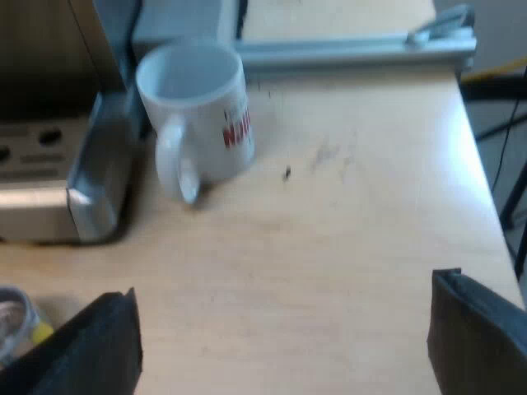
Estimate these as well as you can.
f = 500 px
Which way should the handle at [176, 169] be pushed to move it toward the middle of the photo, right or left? right
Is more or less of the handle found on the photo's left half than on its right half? more
